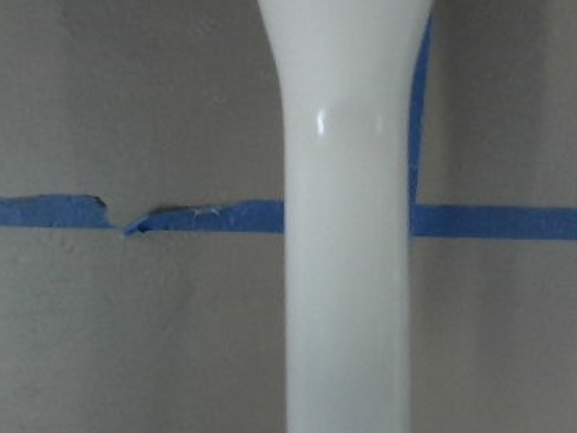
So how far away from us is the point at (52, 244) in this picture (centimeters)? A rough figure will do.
Roughly 21 centimeters.
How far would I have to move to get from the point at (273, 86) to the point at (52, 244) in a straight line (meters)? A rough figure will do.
Roughly 0.08 meters.
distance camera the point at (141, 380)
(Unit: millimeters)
Roughly 219 millimeters.
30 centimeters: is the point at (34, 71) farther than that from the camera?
Nope.
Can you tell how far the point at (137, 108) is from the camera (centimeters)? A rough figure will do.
Roughly 19 centimeters.
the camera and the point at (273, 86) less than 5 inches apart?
Nope.
